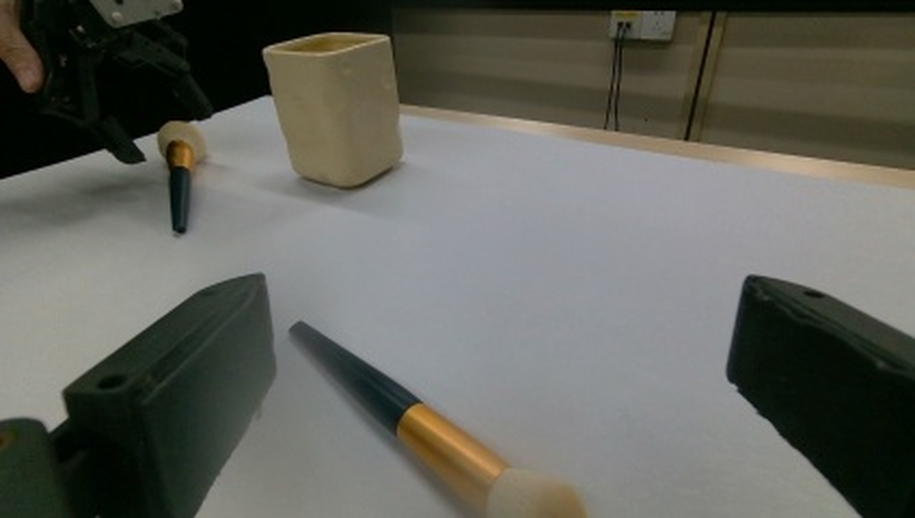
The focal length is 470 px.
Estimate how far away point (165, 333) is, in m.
0.066
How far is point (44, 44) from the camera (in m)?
0.332
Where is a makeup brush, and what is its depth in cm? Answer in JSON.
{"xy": [506, 491], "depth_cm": 14.5}
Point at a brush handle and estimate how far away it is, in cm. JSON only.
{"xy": [383, 396], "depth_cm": 19.1}
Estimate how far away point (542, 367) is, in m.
0.217
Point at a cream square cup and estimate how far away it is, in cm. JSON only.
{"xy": [329, 70], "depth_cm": 33.4}
